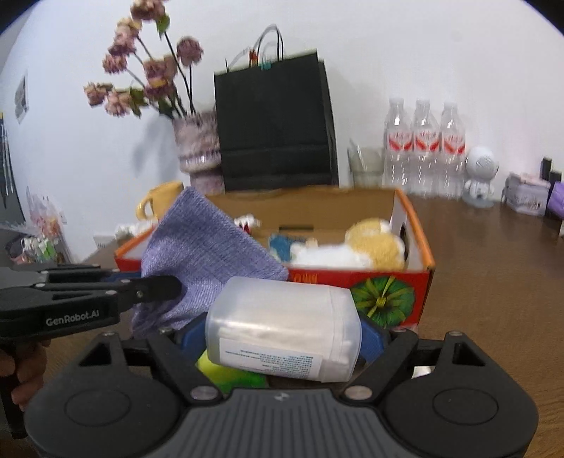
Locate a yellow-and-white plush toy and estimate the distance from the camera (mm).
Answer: (374, 243), 246 millimeters
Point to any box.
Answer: (388, 282)
